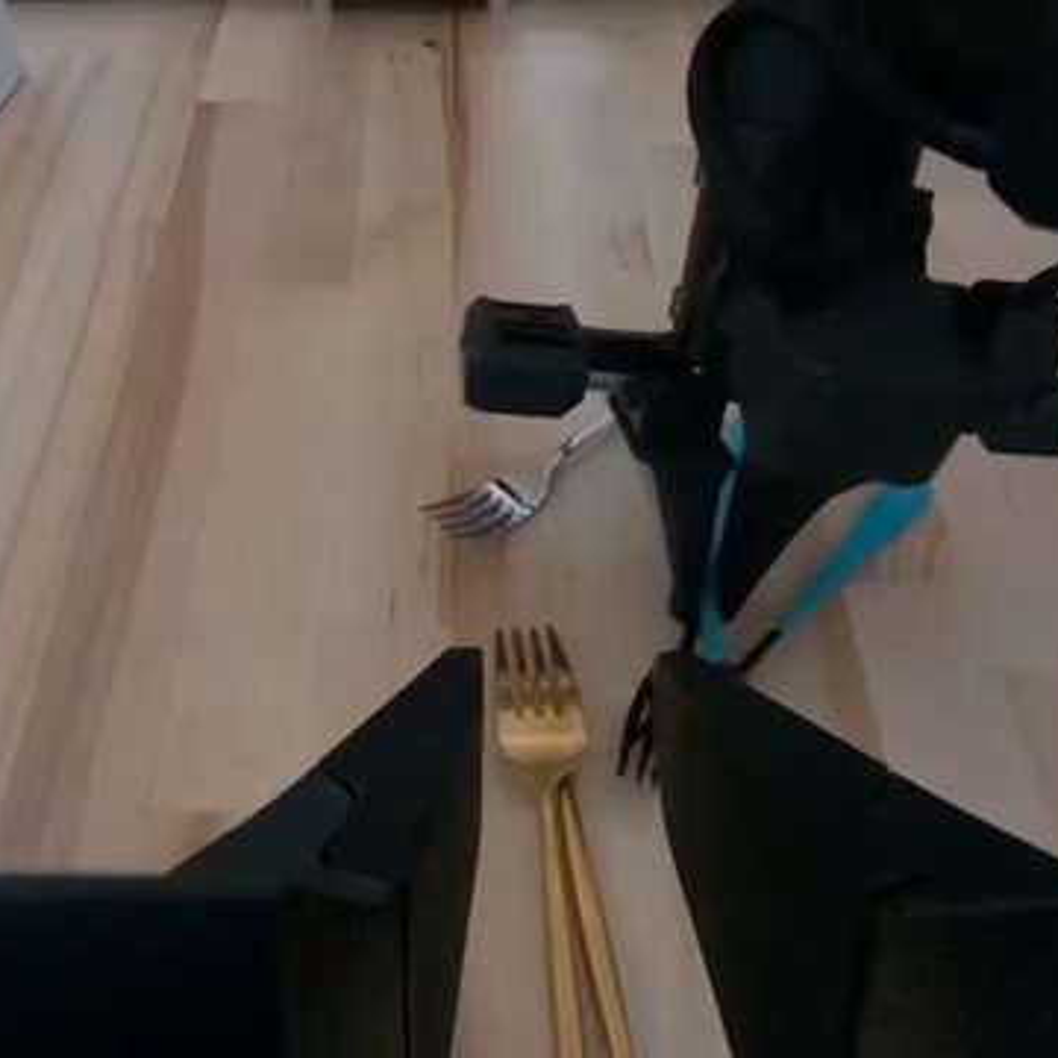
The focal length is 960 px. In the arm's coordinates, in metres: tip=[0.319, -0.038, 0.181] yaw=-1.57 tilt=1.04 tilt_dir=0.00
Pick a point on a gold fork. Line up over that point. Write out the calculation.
Gold fork: at (536, 689)
Going straight down, the gripper lands at: (530, 1052)
Gap right in the picture ≈ 0.003 m
Gap up in the picture ≈ 0.098 m
Picture right, in the arm's axes = (cos(yaw), sin(yaw)) = (cos(-1.57), sin(-1.57)) = (0.001, -1.000)
Picture up, in the arm's axes = (-sin(yaw), cos(yaw)) = (1.000, 0.001)
Move = gap right · picture right + gap up · picture up = 0.003 · (0.001, -1.000) + 0.098 · (1.000, 0.001) = (0.098, -0.003) m
Target = tip + move = (0.319, -0.038) + (0.098, -0.003) = (0.417, -0.041) m
Length of the move = √(0.098² + (-0.003)²) = 0.098 m
Lined up to begin with (within 0.02 m)? 0.098 ≥ 0.02, so no
